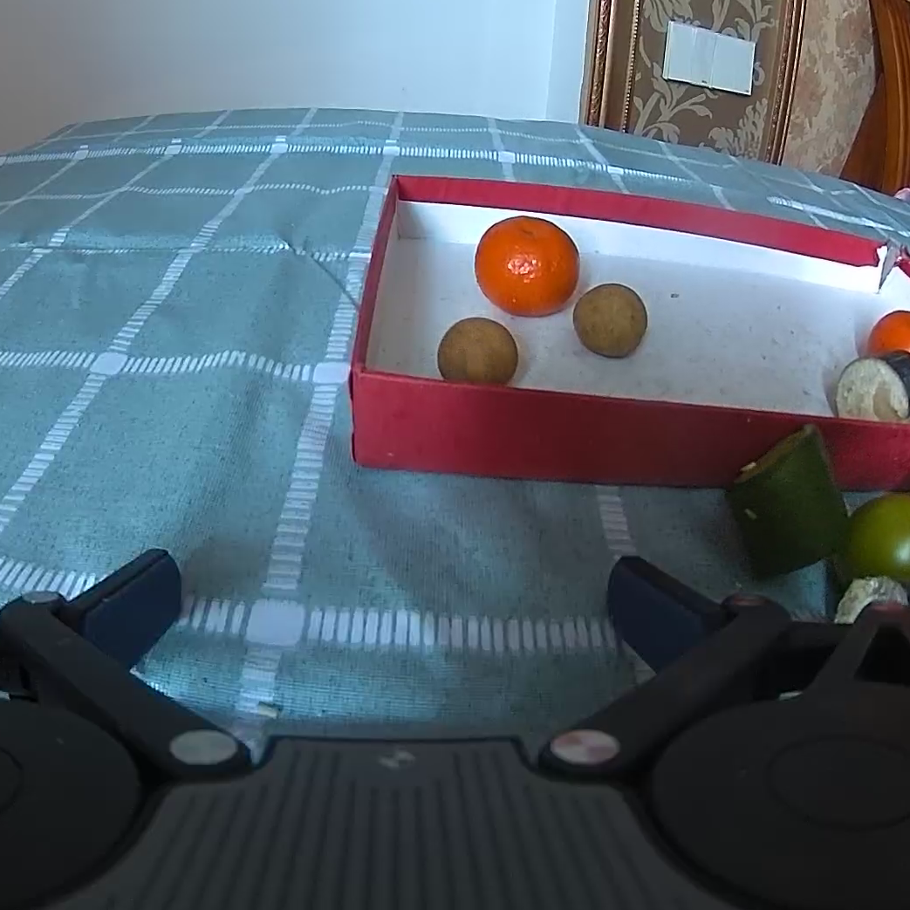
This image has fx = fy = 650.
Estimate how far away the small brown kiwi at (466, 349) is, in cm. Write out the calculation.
Actual span ~ 2.6 cm
Edge pixels: (439, 348), (517, 352)
Span in the image = sqrt((517 - 439)**2 + (352 - 348)**2) = 78 px
Distance from the camera = focal length * actual span / span in the image = 650 * 2.6 / 78 = 21.7 cm
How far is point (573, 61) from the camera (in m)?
0.793
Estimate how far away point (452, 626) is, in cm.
14.9
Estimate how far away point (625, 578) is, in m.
0.129
